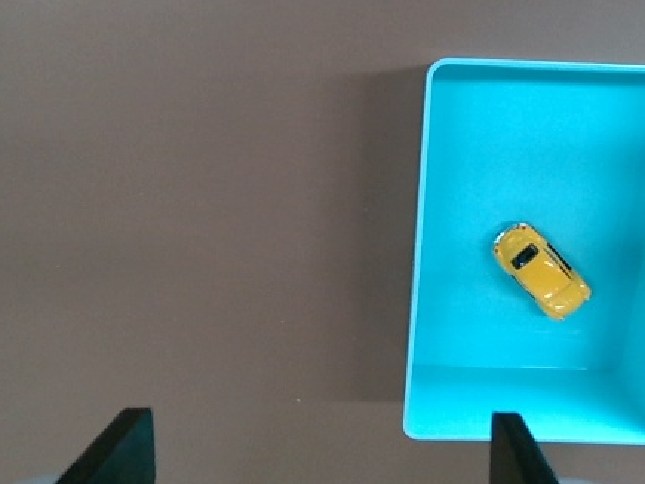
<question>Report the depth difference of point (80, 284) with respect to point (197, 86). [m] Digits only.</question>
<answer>0.077</answer>
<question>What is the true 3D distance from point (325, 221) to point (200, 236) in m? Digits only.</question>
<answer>0.120</answer>
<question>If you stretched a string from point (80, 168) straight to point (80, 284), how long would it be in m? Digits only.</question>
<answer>0.118</answer>
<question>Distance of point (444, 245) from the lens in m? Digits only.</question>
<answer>0.546</answer>
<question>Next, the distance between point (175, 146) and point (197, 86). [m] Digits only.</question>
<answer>0.058</answer>
